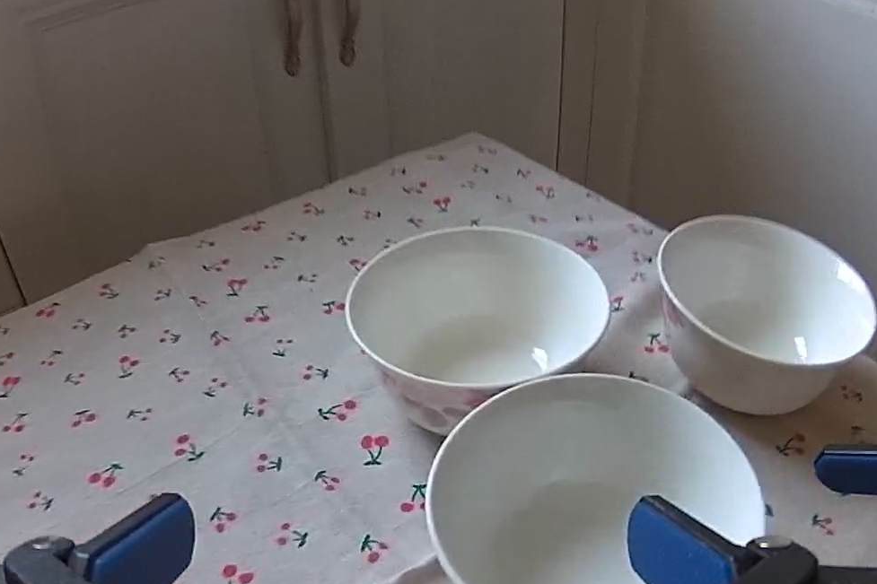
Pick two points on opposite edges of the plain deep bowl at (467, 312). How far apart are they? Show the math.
True size ≈ 10.4 cm
Opposite edges: (374, 362), (581, 257)
Apparent size = √((581 - 374)² + (362 - 257)²) = 232 px
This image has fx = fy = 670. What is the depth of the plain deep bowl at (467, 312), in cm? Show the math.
Depth = focal length × true size / apparent size = 670 × 10.4 / 232 = 30.0 cm
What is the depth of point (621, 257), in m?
0.383
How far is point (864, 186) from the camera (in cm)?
58.4
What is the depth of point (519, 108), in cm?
87.7
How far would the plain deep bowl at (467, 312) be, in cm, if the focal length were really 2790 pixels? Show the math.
Depth = focal length × true size / apparent size = 2790 × 10.4 / 232 = 125.1 cm
